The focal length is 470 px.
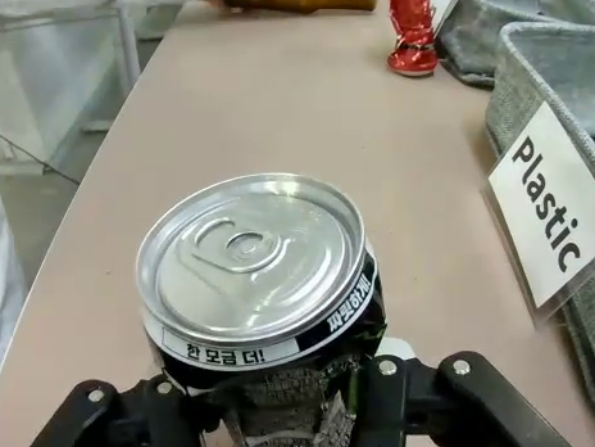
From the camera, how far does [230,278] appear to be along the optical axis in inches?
4.12

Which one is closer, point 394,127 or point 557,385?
point 557,385

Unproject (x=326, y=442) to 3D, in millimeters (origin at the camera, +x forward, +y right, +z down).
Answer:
(113, 8, 57)

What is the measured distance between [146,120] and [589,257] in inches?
13.29

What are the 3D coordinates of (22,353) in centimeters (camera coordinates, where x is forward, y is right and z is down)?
(21.3, -14.6, 7.2)

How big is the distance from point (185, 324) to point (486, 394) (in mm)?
69

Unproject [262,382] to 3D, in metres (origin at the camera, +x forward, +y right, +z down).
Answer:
(0.098, -0.007, 0.035)

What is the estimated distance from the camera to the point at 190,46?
1.541ft

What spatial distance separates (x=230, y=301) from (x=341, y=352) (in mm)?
28

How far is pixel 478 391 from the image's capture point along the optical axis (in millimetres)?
95

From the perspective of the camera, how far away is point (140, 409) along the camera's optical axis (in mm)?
102

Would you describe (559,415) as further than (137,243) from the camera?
No

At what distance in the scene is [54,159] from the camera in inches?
65.53

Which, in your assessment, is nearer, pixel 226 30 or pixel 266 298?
pixel 266 298

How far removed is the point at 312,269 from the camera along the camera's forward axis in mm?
104

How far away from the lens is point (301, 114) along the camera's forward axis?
1.240 ft

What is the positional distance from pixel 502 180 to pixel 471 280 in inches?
3.12

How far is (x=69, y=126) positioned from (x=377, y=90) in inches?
67.54

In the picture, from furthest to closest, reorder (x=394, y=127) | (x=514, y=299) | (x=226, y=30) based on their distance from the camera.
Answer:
(x=226, y=30), (x=394, y=127), (x=514, y=299)

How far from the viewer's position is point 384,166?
334mm

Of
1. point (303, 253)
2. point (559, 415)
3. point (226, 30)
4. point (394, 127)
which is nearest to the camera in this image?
point (303, 253)

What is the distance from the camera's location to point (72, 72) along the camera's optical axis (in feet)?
5.605

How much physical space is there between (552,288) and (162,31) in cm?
286.3
